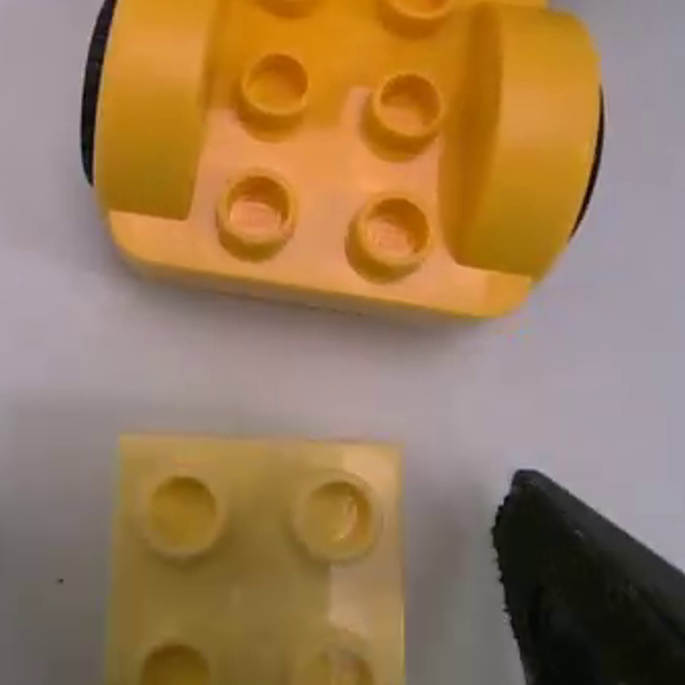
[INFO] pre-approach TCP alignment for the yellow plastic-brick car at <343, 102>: right 1.4 centimetres and up 4.3 centimetres
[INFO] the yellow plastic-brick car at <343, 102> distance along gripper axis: 2.6 centimetres
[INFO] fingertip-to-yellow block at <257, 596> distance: 1.2 centimetres
